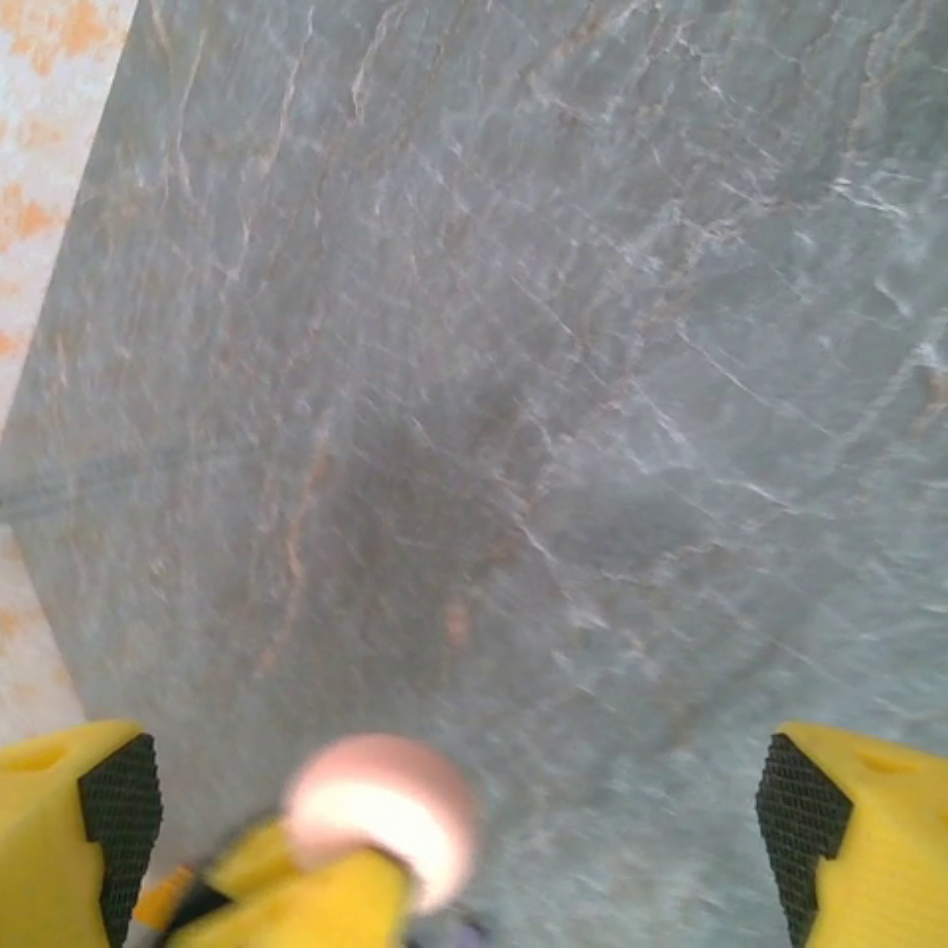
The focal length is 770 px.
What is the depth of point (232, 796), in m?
0.511
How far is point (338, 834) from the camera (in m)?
0.189
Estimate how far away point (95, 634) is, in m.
0.637
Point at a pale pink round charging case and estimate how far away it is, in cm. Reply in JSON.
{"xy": [384, 806], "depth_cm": 18.7}
